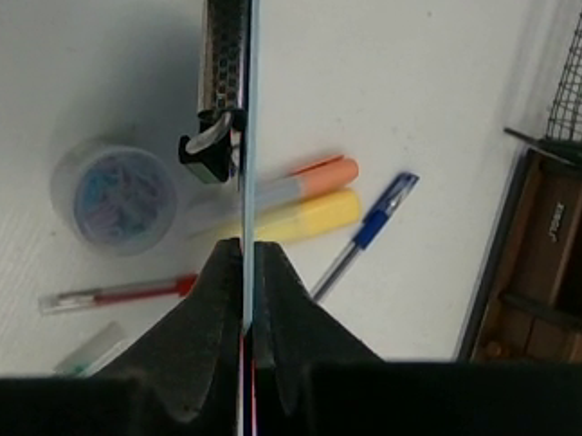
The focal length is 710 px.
Query: Pixel (116, 229) is it farther from camera than pixel (148, 319)? Reply YES or NO.
Result: NO.
Query: Next: pixel (85, 118) or pixel (236, 301), which is closer to the camera? Answer in a sentence.
Result: Between pixel (85, 118) and pixel (236, 301), the one that comes first in depth is pixel (236, 301).
Query: How far apart are pixel (164, 269) and pixel (85, 118) in real space, point to point? Answer in a sentence.
Result: The real-world distance between pixel (164, 269) and pixel (85, 118) is approximately 10.5 cm.
Query: Work out how far pixel (236, 301) is from pixel (265, 289). Answer in a sentence.
Result: The real-world distance between pixel (236, 301) and pixel (265, 289) is approximately 0.7 cm.
